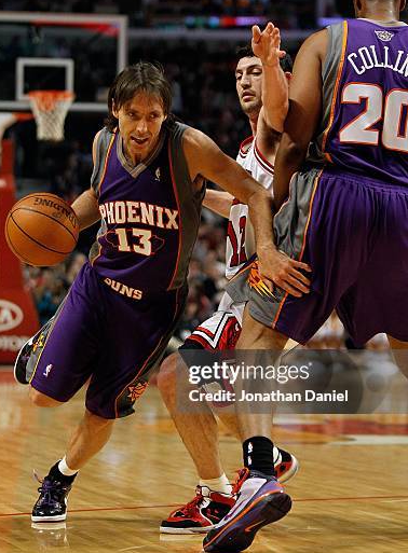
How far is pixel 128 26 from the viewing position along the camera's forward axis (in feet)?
81.7

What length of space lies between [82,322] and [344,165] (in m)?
1.38

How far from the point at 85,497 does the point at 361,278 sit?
2051 mm

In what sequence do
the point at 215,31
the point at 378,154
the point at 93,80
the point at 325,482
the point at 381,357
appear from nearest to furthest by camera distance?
1. the point at 378,154
2. the point at 325,482
3. the point at 381,357
4. the point at 93,80
5. the point at 215,31

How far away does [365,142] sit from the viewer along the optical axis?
13.4 ft

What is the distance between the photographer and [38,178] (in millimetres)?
21224

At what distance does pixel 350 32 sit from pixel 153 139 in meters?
0.96

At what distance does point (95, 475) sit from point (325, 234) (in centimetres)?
260

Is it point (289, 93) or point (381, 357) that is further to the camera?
point (381, 357)

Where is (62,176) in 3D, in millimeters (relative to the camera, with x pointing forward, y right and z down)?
(20474, -2761, -1953)

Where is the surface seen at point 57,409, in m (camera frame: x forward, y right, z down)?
(9.53, -1.32, 1.20)

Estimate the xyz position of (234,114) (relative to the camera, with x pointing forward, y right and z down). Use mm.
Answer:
(23718, 693, -3649)

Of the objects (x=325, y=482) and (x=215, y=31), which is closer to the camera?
(x=325, y=482)

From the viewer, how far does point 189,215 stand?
4.61 meters

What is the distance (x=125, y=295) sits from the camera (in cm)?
470

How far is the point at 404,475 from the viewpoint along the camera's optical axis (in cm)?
623

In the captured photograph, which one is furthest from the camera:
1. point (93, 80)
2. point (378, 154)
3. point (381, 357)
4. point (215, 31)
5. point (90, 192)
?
point (215, 31)

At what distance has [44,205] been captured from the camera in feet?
15.9

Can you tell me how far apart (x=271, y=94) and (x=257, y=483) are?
4.90 feet

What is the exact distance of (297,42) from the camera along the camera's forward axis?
25163mm

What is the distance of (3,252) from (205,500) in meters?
9.32

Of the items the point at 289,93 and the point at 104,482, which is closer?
the point at 289,93

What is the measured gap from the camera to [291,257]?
4.08 m
